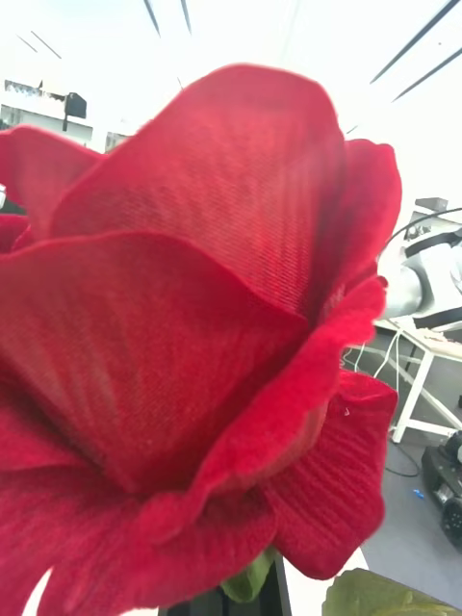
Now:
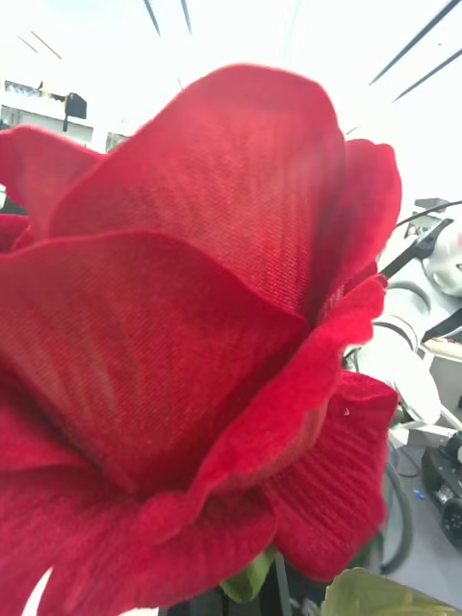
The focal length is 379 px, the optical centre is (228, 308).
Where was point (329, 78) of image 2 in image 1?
[329, 77]
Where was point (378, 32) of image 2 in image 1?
[378, 31]
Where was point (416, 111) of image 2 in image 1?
[416, 110]
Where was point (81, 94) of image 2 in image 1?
[81, 94]
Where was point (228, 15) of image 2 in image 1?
[228, 15]
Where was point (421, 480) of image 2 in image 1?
[421, 480]
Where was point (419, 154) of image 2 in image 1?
[419, 153]
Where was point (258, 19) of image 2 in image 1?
[258, 18]
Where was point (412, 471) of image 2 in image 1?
[412, 470]
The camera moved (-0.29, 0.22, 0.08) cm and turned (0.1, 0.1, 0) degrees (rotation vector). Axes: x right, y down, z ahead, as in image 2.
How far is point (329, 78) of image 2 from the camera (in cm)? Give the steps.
In image 1: (329, 77)
Lens distortion: small
Corrected for the turn = (329, 77) rotated by (-0.1, -0.1, 0) degrees = (328, 78)
Parallax in x = 328 - 329 = -1 px, too small to triangulate
Depth: about 388.7 cm
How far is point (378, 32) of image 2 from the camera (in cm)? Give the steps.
In image 1: (378, 31)
Lens distortion: too large to triangulate
Depth: about 308.6 cm
